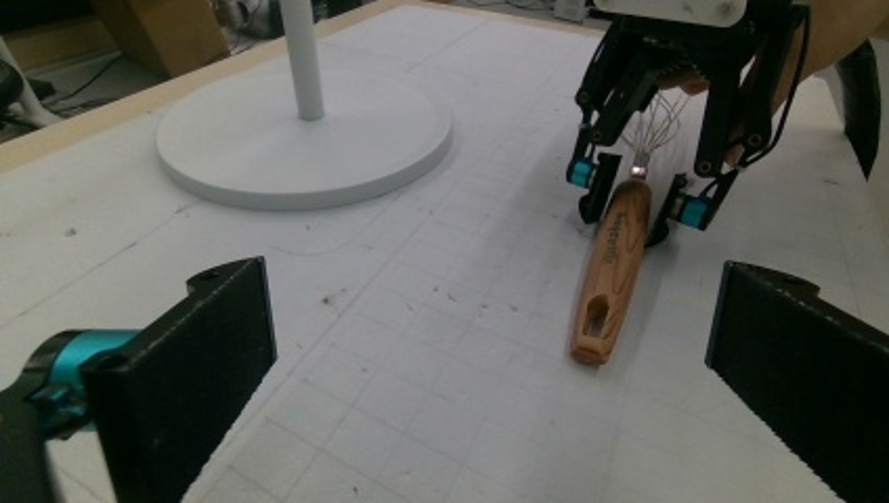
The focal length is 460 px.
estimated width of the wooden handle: 0.9 in.
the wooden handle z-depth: 9.3 in.
